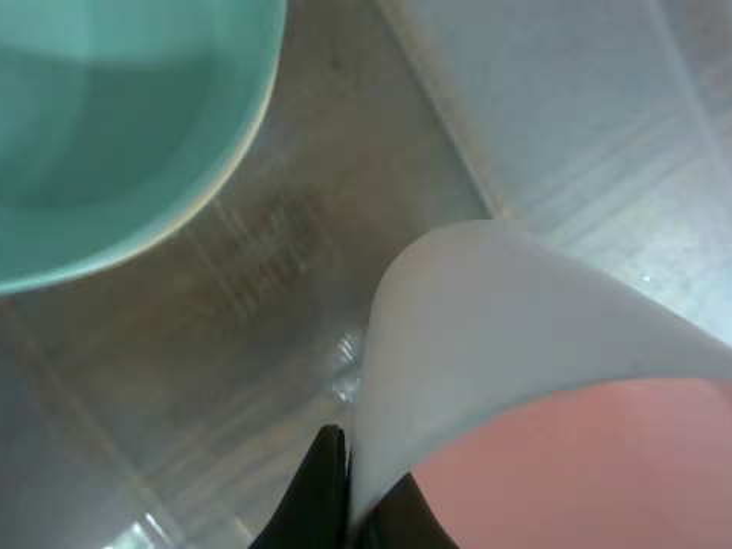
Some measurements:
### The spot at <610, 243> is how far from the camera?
192 mm.

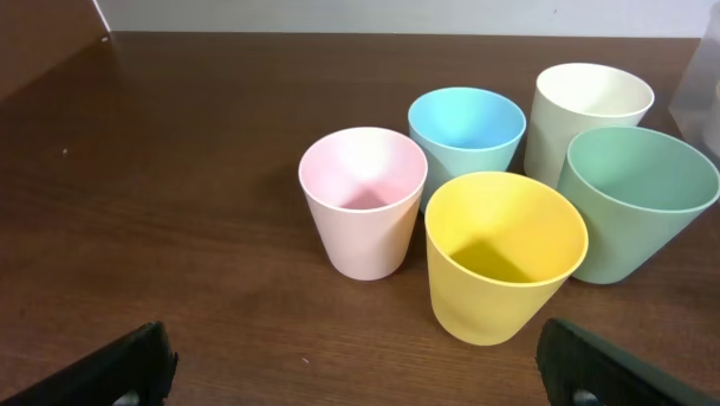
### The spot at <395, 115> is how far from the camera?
417 mm.

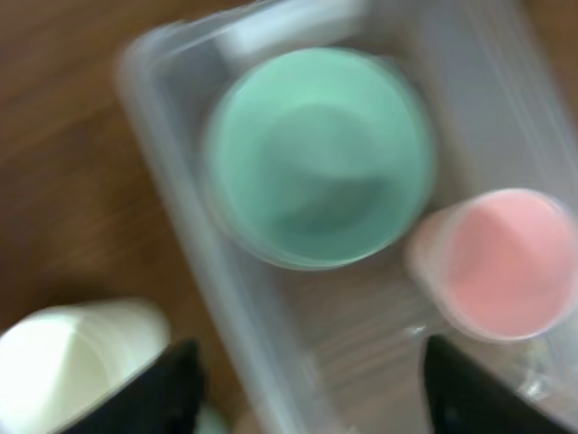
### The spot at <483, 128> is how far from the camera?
277 mm.

